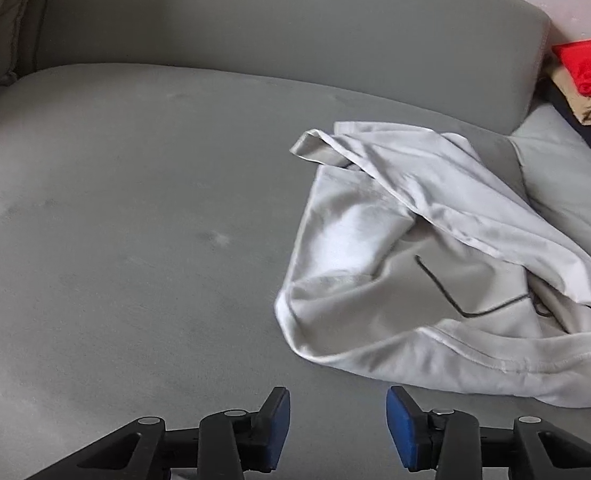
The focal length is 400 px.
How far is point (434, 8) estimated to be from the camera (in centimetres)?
51.6

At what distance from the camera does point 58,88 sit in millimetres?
474

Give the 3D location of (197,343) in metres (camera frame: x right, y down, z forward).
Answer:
(-0.058, 0.058, 0.222)

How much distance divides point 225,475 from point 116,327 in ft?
0.594

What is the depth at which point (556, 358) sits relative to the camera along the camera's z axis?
23.8 cm

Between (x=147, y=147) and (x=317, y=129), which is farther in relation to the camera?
(x=317, y=129)

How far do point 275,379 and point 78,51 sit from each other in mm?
652

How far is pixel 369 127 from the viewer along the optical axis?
1.422 ft

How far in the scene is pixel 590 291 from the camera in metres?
0.266

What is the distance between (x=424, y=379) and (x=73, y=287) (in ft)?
0.776

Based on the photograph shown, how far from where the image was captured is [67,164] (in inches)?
13.52

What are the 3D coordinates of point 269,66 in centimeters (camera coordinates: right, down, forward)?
(-4.4, -26.5, 56.6)

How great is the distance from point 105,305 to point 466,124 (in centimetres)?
53.5

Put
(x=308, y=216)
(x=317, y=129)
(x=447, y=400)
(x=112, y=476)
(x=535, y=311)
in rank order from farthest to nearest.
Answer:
(x=317, y=129) > (x=308, y=216) > (x=535, y=311) > (x=447, y=400) > (x=112, y=476)

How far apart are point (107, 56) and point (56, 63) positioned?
11.1 cm

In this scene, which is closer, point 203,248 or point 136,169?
point 203,248

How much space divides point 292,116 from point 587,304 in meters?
0.372

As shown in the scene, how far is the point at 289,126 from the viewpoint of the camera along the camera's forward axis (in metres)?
0.444

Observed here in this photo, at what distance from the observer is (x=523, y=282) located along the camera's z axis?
271mm

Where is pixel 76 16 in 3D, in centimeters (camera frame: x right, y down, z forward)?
(-38.6, -40.0, 53.4)

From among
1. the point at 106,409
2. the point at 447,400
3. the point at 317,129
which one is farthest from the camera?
the point at 317,129

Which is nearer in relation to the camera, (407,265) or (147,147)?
(407,265)

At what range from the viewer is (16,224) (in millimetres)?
276
